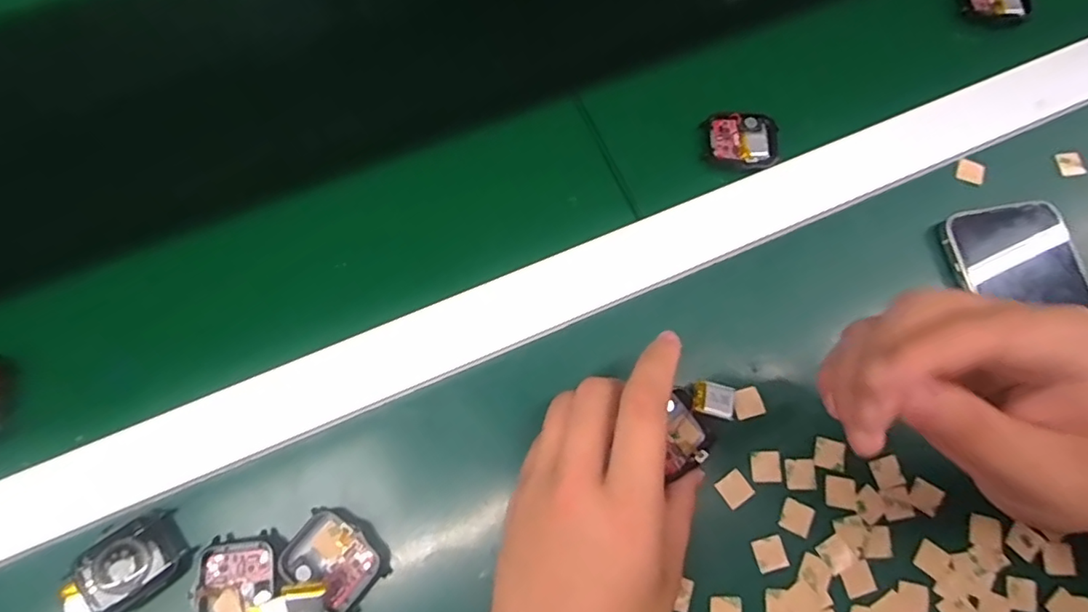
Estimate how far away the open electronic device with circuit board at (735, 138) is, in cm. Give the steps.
Opposite edges: (706, 141), (778, 141)
Real size ≈ 4.5 cm
Size in the image = 778 - 706 = 72 px
Focal length ≈ 570 px
Distance from the camera = focal length * real size / size in the image = 570 * 4.5 / 72 = 35.6 cm
